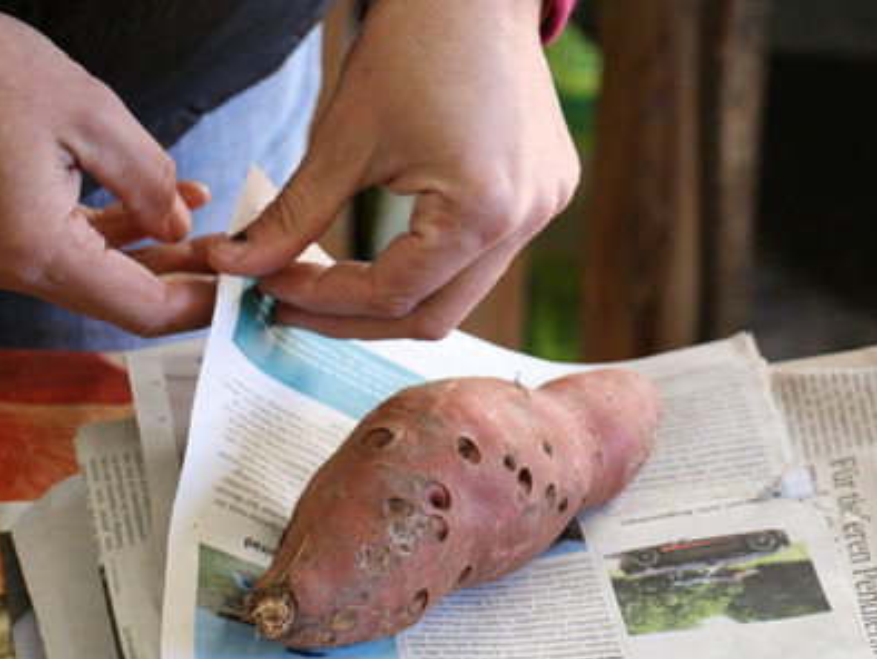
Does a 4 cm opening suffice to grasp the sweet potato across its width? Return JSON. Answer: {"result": false}
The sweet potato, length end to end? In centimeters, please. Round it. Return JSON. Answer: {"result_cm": 19}
